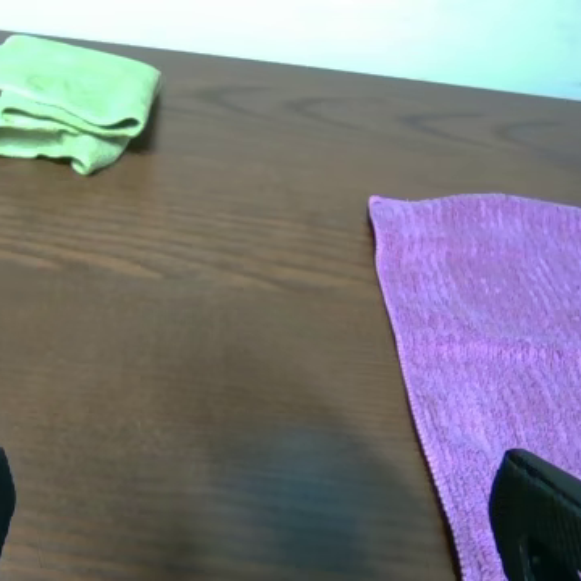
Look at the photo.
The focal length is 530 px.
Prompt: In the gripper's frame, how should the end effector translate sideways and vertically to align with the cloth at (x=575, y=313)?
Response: 21 cm to the right and 9 cm down

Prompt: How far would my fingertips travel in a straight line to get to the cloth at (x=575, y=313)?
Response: ~32 cm

